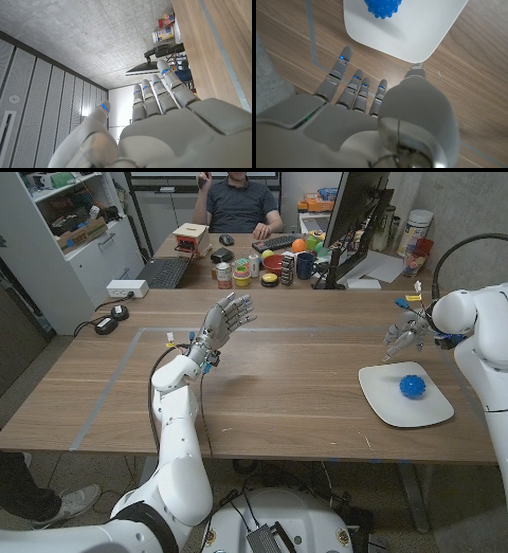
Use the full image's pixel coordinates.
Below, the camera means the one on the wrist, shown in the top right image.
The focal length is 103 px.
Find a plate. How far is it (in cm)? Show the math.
Position in the image: (417, 32)
Edges: (346, 31), (448, 31)
Apparent size = 448 - 346 = 102 px
Real size ≈ 20.8 cm
Distance from the camera = focal length * real size / apparent size = 103 * 20.8 / 102 = 21.0 cm
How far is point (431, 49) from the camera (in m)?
0.219
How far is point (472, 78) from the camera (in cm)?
25.0
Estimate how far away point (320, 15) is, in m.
0.259
